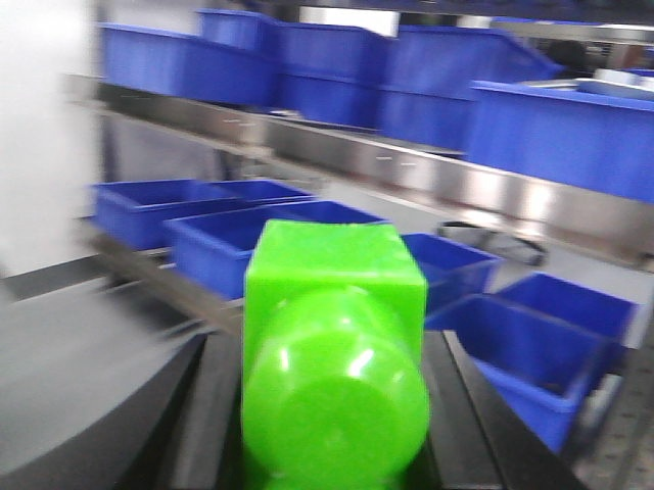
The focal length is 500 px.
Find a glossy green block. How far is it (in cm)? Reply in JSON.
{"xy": [337, 400], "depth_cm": 7.7}
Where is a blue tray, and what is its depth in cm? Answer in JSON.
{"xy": [153, 60], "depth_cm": 152.3}
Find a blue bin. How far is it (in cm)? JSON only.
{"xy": [539, 361], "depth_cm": 135.3}
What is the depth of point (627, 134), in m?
0.82
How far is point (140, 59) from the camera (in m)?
1.59
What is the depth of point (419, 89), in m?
1.34
